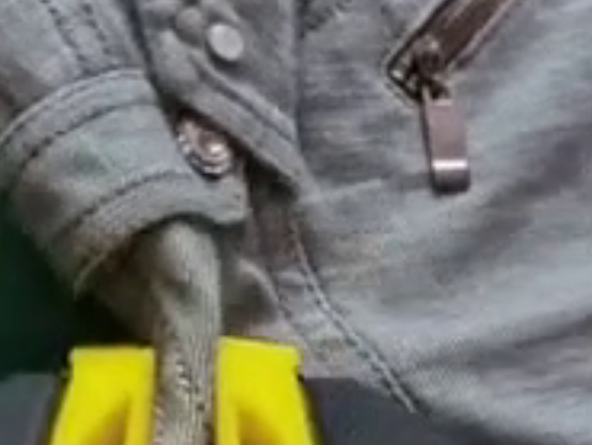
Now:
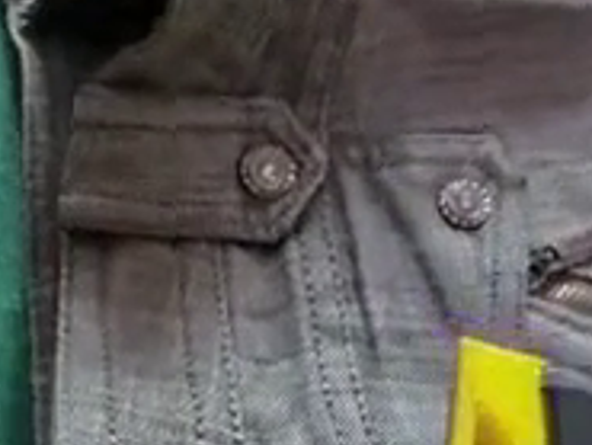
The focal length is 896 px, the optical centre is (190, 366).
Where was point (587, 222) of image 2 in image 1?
out of view
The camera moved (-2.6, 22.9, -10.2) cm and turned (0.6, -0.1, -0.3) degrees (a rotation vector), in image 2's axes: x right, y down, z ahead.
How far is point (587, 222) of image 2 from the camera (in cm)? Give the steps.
Same point in image 1: out of view, so can't triangulate
Estimated depth ≈ 27.9 cm
